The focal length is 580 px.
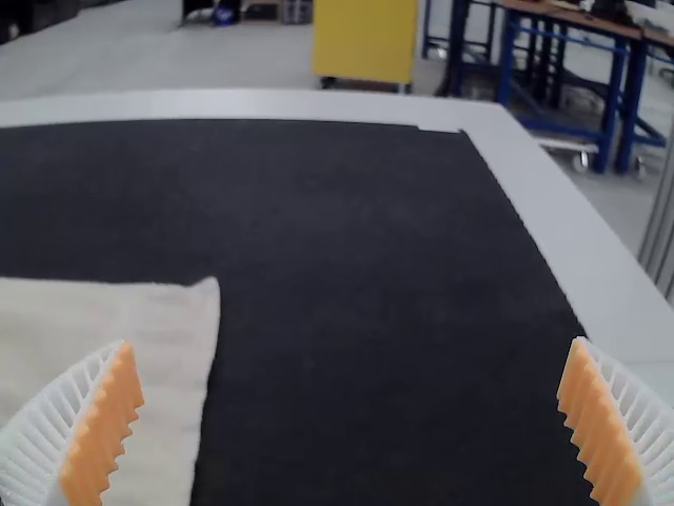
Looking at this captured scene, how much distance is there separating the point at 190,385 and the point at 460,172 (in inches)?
19.18

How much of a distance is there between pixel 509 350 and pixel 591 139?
3180 millimetres

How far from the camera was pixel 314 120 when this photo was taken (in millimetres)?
882

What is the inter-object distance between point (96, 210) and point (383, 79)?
3.327 meters

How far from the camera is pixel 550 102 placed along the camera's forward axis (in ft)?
12.568

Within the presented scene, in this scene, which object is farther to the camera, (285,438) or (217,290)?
(217,290)

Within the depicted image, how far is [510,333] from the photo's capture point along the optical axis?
1.446 ft

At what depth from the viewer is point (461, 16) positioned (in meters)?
3.539

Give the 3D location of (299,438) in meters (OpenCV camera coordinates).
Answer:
(-0.027, 0.104, 0.338)

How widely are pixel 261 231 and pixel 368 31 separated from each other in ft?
10.793

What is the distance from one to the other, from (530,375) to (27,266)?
449mm

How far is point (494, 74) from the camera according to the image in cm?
398.3

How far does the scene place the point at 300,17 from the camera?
5530 millimetres

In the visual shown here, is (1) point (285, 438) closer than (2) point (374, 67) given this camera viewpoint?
Yes

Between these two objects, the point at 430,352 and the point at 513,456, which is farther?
the point at 430,352

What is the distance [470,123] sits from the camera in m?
0.956

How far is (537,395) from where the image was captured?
1.239 ft

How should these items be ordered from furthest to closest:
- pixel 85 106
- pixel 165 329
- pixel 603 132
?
pixel 603 132, pixel 85 106, pixel 165 329

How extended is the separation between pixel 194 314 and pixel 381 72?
3464mm

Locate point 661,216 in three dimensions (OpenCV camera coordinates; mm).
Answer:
(587, -91, 921)

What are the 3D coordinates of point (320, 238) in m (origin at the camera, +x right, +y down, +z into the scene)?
(-0.023, -0.026, 0.555)

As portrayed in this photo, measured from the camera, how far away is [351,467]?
1.049 feet

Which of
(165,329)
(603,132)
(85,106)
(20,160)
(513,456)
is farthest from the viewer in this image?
(603,132)
